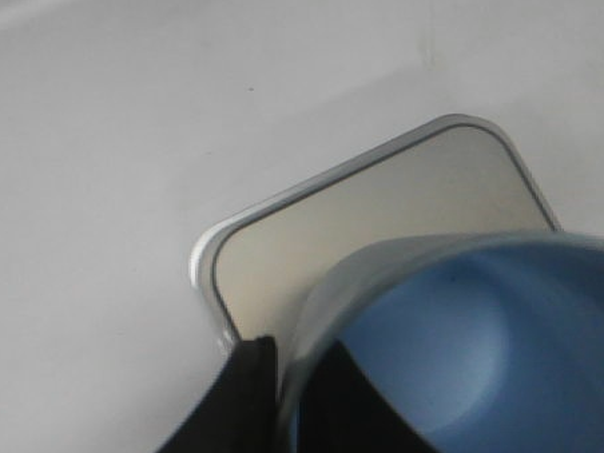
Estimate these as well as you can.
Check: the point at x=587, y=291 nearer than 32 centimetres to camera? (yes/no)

yes

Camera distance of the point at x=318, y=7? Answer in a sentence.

The depth is 32.2 centimetres.

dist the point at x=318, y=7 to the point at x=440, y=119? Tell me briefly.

8.9 centimetres

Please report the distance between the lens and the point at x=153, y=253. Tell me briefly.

Roughly 28.5 centimetres from the viewpoint.

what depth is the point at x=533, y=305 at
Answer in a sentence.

The camera is 18.4 centimetres from the point at x=533, y=305.

